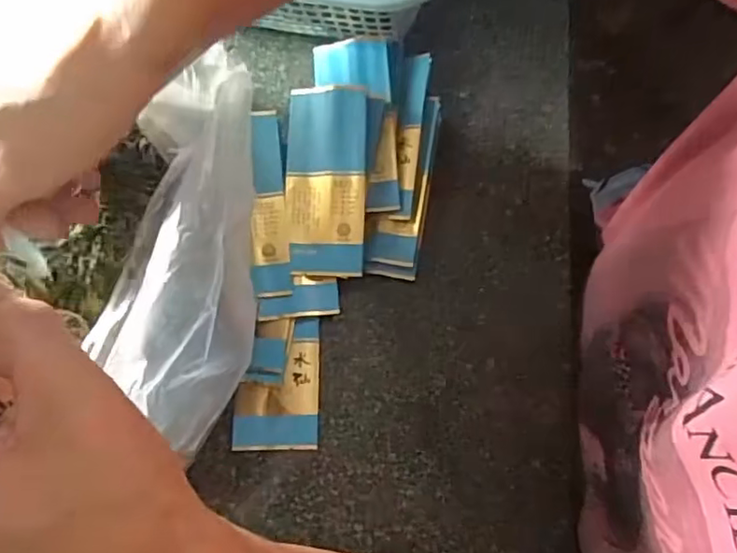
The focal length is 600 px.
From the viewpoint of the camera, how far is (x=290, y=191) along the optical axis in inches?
16.08

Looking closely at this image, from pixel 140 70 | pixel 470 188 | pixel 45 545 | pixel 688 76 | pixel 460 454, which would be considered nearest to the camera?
pixel 45 545

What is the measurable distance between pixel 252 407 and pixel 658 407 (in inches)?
9.34

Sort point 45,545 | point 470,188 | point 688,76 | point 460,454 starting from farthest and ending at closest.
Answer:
point 688,76 > point 470,188 > point 460,454 > point 45,545

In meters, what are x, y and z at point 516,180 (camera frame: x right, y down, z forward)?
(0.106, -0.069, 0.428)

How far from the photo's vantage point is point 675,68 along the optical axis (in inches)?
20.46

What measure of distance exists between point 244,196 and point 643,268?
0.695ft

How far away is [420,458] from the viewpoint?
0.378 m

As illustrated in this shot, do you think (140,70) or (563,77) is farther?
(563,77)

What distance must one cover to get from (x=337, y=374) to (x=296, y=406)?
0.034 m

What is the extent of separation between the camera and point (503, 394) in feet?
1.270

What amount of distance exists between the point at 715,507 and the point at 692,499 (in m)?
0.011

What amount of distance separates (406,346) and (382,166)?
126 mm

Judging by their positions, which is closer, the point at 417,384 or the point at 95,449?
the point at 95,449

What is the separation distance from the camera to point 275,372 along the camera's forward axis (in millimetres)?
390

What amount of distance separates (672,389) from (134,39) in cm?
28.3

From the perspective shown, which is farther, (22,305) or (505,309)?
(505,309)

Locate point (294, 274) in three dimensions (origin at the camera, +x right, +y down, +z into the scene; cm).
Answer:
(-4.9, -0.2, 40.0)

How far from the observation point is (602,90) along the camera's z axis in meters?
0.543

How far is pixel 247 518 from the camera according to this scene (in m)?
0.374

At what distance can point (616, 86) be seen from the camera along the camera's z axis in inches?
21.21

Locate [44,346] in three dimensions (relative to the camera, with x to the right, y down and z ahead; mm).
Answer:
(-94, 20, 174)

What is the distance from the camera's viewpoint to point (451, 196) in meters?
0.425
